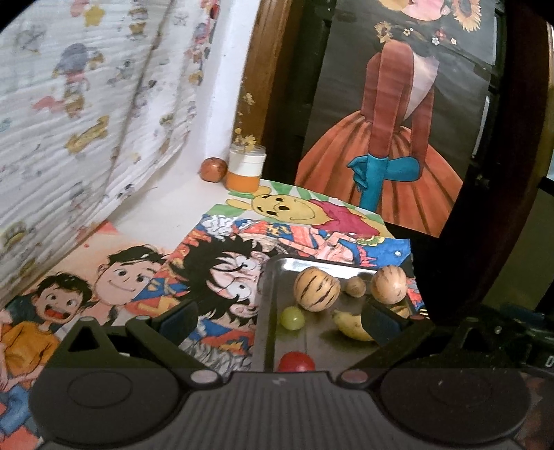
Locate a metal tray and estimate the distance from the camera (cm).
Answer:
[273,277], 32.8 cm

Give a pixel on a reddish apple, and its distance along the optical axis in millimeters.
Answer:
(214, 169), 581 millimeters

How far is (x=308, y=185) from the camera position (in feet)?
2.856

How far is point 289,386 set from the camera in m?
0.055

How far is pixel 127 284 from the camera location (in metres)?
0.262

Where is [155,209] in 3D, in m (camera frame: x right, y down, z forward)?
(-0.224, -0.054, 0.426)

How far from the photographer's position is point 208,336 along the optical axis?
23.0 cm

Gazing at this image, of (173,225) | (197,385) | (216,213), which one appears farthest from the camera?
(216,213)

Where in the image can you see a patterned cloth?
(86, 121)

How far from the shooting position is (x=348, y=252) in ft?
1.334

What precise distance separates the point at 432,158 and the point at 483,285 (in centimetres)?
47.5

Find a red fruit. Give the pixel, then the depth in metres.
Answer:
(296,361), 0.202 metres

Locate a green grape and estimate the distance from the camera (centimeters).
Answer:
[292, 318], 25.7 centimeters

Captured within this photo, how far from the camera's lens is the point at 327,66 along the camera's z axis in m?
0.667

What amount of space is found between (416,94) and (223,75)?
23.45 inches

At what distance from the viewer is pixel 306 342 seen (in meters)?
0.253

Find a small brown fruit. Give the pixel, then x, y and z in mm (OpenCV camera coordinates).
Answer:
(355,287), at (100, 61, 318)

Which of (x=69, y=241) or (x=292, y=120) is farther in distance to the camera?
(x=292, y=120)

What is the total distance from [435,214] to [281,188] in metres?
0.601

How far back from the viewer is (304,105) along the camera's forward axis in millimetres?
743

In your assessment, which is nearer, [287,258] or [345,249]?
[287,258]

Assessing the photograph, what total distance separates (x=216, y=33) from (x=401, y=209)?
79.5cm

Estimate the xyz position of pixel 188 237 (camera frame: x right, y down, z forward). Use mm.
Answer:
(-138, -3, 378)
